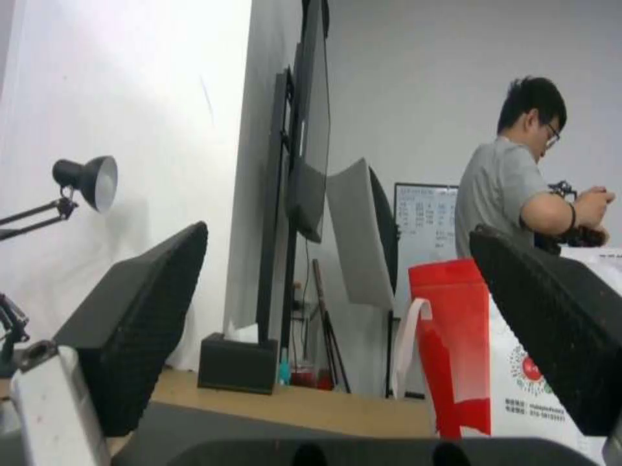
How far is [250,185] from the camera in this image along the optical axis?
3.651 ft

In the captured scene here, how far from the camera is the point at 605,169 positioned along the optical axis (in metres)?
2.786

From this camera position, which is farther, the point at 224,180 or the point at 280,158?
the point at 280,158

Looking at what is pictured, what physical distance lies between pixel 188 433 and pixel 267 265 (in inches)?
21.34

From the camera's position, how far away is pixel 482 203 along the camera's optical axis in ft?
3.750

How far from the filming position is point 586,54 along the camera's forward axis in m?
2.910

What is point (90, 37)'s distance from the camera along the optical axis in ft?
3.551

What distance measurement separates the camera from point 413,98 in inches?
126.15

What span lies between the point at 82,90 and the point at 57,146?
16.7cm

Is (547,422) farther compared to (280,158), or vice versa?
(280,158)

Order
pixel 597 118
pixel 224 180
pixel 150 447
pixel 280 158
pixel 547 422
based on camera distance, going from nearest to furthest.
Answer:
pixel 547 422 → pixel 150 447 → pixel 224 180 → pixel 280 158 → pixel 597 118

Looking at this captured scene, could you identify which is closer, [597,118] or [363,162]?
[363,162]

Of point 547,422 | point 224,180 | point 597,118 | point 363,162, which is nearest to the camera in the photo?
point 547,422

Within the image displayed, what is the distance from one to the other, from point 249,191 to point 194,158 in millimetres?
203

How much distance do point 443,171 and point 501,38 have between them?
1.162 metres

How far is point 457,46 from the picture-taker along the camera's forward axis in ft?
10.399

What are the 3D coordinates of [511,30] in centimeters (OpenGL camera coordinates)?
(197.6, 155.0, -307.6)

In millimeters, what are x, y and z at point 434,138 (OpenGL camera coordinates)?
(1223, 748, -3122)

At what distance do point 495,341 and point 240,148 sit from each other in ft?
2.781

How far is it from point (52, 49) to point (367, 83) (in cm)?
278.6

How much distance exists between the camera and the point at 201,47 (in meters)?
1.037

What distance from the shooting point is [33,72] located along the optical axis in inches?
43.17

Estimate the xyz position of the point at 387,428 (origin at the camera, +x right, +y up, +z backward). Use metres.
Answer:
(0.175, -0.334, -0.731)
